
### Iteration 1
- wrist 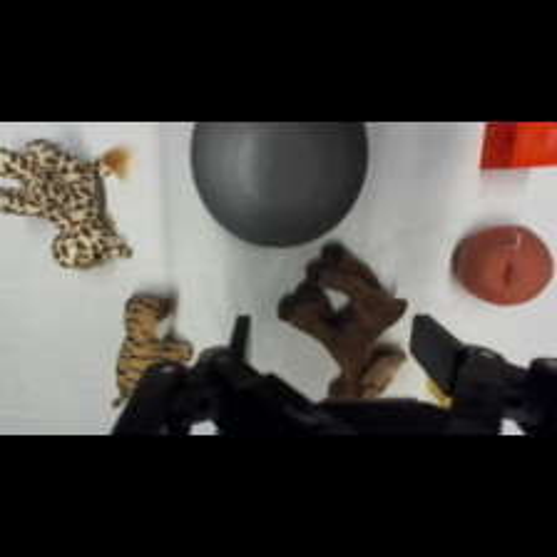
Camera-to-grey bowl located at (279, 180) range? ~35.8cm.
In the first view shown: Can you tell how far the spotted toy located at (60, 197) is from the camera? ~29.9cm.

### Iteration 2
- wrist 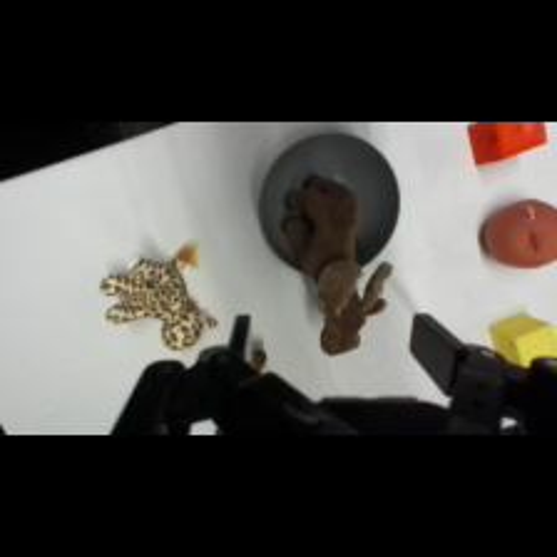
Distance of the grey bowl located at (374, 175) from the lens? ~40.1cm.
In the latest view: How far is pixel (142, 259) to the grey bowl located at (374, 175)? ~31.9cm.
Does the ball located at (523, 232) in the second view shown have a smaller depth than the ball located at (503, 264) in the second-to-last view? No.
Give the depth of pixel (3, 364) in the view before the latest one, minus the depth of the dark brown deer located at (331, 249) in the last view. 6.9cm.
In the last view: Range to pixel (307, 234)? ~39.5cm.
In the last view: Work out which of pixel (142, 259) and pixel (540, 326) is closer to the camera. Pixel (142, 259).
